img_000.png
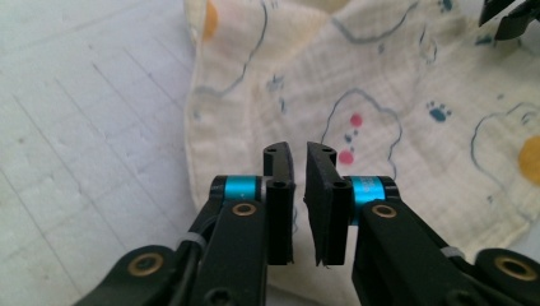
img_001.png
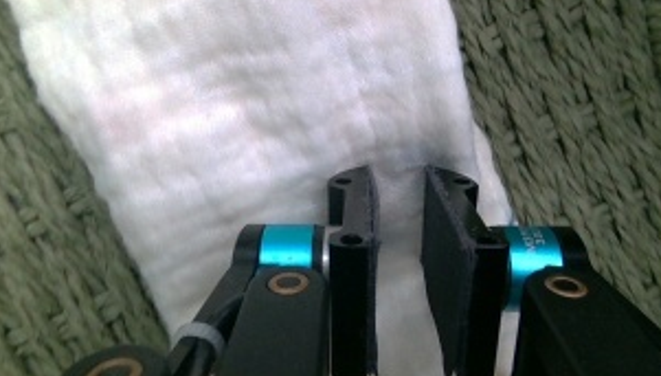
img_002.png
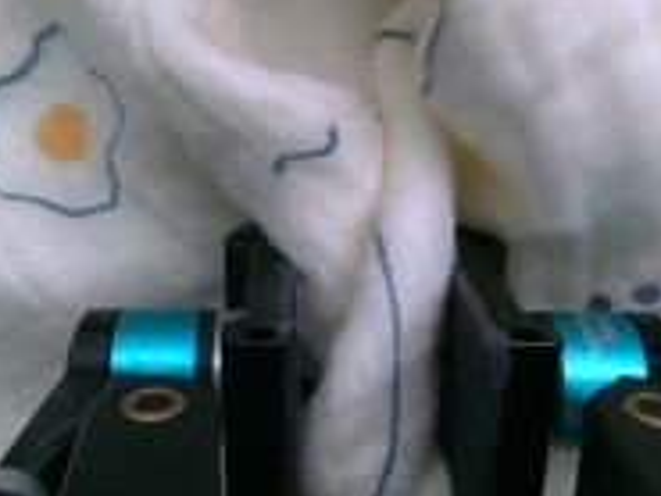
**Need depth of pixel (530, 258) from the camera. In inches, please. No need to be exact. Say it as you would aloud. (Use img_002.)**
four inches

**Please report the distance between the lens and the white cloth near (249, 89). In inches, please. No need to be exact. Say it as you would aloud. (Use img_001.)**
four inches

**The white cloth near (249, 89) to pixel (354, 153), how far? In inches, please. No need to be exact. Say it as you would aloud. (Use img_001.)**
one inch

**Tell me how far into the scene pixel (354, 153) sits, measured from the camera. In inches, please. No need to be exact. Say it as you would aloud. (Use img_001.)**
four inches

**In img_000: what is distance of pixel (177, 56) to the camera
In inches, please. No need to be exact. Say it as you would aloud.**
seven inches

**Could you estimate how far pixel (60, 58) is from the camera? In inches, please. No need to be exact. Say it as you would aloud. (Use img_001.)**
four inches

